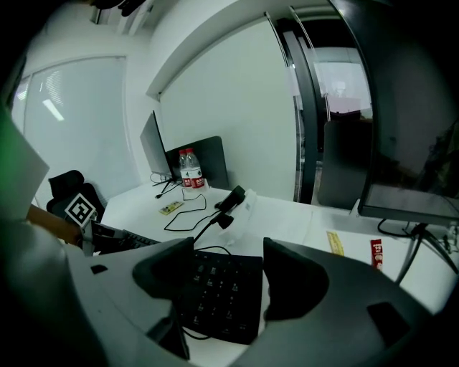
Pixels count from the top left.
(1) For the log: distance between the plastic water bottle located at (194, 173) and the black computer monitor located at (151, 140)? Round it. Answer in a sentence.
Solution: A string stretched from the plastic water bottle located at (194, 173) to the black computer monitor located at (151, 140) would measure 0.38m.
